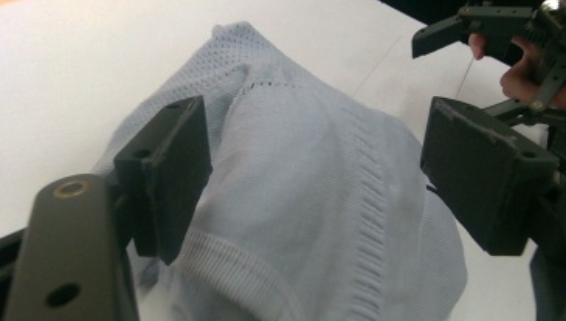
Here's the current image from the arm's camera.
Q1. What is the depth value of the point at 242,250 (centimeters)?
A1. 10.8cm

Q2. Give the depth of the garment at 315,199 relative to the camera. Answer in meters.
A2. 0.128m

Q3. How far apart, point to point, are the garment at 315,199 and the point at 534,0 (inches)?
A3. 10.0in

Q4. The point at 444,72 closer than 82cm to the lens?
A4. yes

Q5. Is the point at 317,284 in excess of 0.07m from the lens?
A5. yes

